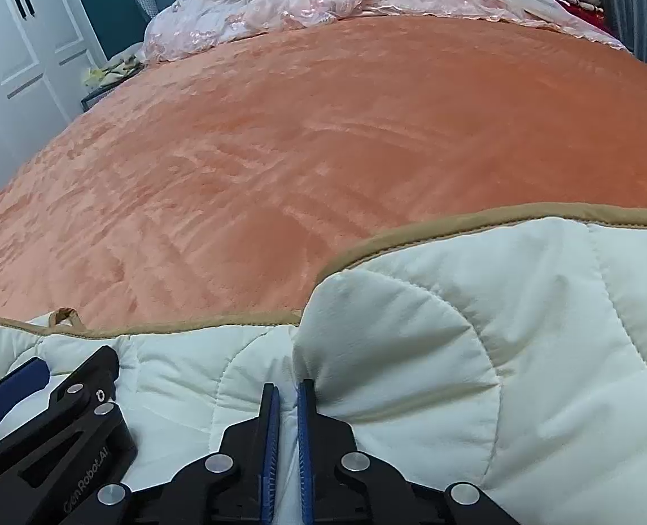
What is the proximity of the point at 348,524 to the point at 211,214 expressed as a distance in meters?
0.18

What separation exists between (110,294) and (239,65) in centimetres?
55.3

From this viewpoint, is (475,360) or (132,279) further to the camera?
(132,279)

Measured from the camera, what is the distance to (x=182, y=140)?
31.4 centimetres

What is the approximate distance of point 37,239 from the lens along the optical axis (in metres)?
0.25

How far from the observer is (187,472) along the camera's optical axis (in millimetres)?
64

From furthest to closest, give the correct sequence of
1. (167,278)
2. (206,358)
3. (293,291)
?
1. (167,278)
2. (293,291)
3. (206,358)

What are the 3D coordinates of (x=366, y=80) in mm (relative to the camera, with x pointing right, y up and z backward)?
(49, 199, -344)

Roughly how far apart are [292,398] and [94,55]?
2.16m

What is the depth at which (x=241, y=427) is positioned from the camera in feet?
0.29

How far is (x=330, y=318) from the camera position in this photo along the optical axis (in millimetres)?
96

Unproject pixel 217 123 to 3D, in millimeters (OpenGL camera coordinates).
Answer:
(-104, 144, -326)

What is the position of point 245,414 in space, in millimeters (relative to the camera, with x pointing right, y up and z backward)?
(-26, -51, -109)

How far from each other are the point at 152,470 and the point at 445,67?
0.46 meters

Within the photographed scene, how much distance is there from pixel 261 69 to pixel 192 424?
1.710 ft

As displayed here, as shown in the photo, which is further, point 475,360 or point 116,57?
point 116,57

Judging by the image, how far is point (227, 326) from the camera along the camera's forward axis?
13.6cm

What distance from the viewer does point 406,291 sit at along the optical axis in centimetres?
9.0

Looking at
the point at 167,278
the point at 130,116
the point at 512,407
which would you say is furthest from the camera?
the point at 130,116

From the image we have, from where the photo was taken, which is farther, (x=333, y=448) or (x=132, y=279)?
(x=132, y=279)

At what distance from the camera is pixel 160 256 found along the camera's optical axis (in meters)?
0.18

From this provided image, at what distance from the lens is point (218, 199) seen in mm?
214

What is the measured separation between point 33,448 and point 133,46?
6.026ft
